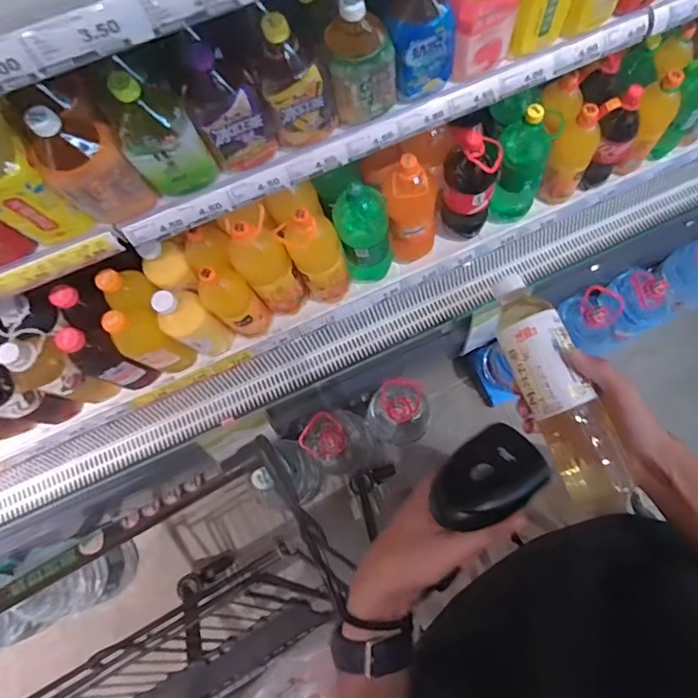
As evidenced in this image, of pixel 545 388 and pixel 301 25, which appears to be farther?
pixel 301 25

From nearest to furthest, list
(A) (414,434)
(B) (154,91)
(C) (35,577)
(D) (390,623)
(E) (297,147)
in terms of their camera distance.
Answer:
(D) (390,623) → (C) (35,577) → (B) (154,91) → (E) (297,147) → (A) (414,434)

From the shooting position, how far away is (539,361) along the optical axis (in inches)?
17.45

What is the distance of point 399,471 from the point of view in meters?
1.379

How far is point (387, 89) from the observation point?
28.71 inches

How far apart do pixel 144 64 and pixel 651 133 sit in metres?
0.935

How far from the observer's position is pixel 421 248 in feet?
3.469

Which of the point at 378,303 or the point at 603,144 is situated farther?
the point at 378,303

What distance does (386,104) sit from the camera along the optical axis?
2.490 feet

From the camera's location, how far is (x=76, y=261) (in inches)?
32.38

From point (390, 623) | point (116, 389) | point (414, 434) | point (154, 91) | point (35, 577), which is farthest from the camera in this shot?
point (414, 434)

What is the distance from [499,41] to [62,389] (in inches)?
37.69

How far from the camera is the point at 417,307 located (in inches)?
46.52

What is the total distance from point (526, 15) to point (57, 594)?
153.8cm

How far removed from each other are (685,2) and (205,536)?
61.04 inches

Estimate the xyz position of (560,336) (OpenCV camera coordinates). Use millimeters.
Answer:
(193, -11, 443)

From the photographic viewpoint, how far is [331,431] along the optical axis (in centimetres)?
117.0

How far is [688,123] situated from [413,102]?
0.653m

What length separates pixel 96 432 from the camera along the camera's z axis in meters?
1.249

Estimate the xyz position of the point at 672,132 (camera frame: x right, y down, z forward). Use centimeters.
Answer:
(68.3, -45.4, 98.7)

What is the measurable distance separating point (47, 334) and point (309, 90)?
623 mm

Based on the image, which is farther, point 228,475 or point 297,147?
point 297,147

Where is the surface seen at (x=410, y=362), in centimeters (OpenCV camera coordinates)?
(18.3, 3.4, 142.0)
